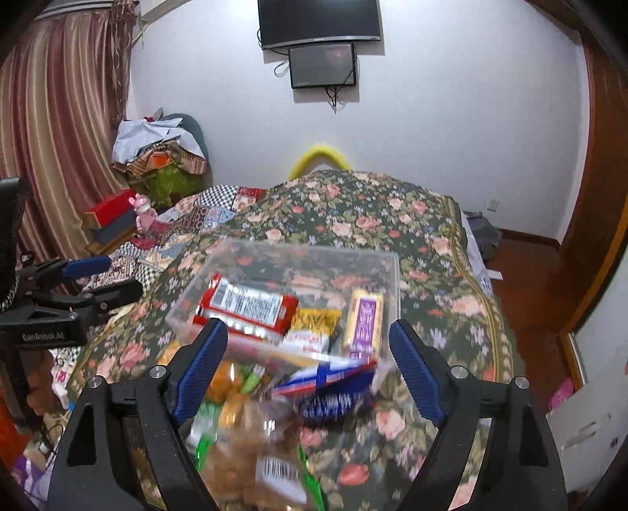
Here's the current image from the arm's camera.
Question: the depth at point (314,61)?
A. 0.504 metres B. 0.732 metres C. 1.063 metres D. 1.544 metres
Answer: C

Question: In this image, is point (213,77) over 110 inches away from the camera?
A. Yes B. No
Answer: B

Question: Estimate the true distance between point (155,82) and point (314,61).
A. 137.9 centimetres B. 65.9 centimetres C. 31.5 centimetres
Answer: A

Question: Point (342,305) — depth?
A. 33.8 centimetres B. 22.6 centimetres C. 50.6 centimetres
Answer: A

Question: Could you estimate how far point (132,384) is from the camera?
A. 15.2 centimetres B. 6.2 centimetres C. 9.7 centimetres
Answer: B

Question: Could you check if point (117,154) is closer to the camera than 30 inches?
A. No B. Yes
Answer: A

